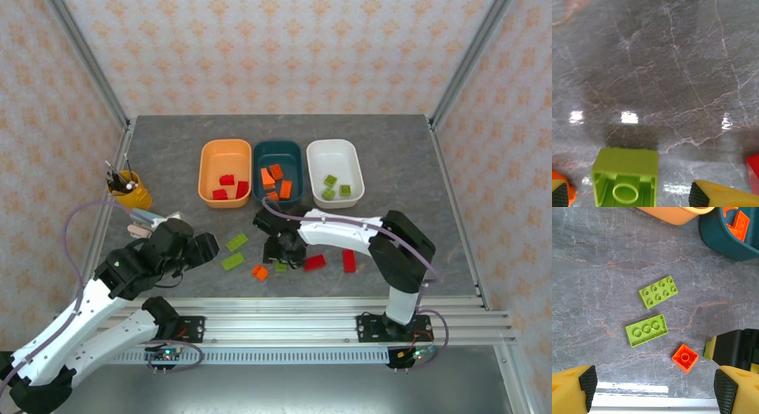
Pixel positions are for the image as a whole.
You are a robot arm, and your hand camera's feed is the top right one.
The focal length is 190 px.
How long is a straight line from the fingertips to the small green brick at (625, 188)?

0.005 m.

